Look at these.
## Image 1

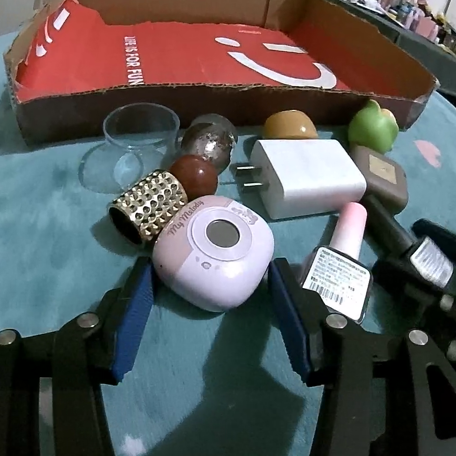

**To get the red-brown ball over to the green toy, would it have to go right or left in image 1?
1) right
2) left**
1

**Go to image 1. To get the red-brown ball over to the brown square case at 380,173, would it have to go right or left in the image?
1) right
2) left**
1

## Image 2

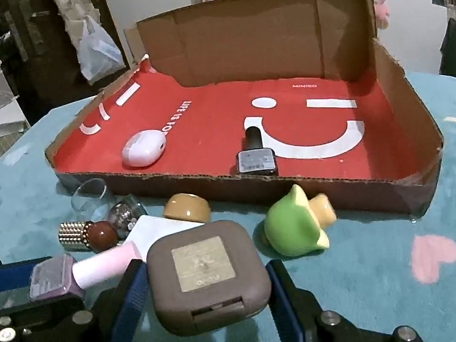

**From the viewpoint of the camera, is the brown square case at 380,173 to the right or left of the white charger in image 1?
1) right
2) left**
1

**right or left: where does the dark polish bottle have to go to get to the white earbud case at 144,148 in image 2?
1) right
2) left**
2

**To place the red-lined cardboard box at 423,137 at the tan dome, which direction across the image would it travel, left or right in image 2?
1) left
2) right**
1

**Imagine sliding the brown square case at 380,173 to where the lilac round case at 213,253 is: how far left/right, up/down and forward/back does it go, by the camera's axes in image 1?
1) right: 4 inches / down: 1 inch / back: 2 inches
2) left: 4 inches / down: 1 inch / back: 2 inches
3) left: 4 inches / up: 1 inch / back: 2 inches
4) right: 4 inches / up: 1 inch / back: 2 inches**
2

